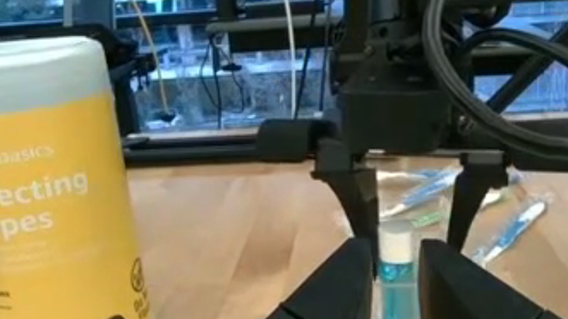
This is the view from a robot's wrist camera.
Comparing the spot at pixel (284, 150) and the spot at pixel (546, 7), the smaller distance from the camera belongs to the spot at pixel (284, 150).
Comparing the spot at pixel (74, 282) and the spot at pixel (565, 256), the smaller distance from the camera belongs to the spot at pixel (74, 282).
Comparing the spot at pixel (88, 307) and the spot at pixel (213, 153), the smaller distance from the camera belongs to the spot at pixel (88, 307).
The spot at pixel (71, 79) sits 0.324 m from the camera.
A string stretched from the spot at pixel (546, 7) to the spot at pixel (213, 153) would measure 3.198 m.
